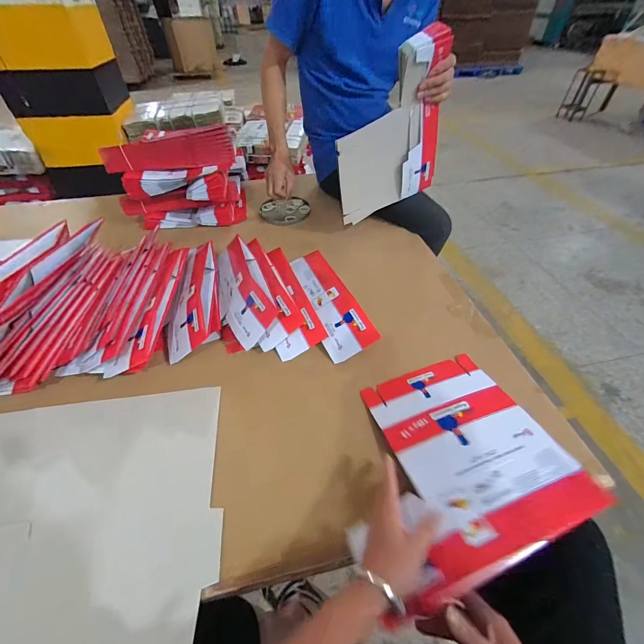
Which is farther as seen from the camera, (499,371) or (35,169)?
(35,169)

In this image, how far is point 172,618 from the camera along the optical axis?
1.182 ft

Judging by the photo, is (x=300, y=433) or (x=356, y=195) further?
(x=356, y=195)

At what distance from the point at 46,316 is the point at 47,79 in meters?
1.39

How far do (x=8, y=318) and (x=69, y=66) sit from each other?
57.12 inches

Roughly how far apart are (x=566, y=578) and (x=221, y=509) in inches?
18.70

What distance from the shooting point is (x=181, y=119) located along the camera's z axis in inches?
62.10

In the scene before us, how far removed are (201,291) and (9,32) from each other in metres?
1.49

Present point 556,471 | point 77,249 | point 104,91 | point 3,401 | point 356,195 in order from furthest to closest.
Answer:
point 104,91 > point 356,195 > point 77,249 > point 3,401 > point 556,471

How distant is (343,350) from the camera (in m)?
0.62

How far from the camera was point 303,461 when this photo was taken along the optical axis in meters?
0.50

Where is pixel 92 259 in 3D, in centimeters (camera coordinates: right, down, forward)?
(-50.7, -13.8, 67.9)

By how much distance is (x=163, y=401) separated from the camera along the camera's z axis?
1.791ft

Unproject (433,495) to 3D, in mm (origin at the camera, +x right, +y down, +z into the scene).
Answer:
(150, 234, 415)

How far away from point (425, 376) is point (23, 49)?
1.92m

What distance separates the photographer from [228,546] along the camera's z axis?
0.41 metres

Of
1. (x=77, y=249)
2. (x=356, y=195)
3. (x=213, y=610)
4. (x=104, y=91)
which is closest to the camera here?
(x=213, y=610)

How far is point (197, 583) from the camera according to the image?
1.262ft

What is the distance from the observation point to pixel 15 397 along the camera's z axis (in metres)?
0.56

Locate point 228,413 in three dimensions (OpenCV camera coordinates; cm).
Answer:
(-16.7, 16.2, 54.7)

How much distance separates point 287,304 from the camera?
2.079ft

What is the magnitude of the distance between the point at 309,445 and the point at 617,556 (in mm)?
1135
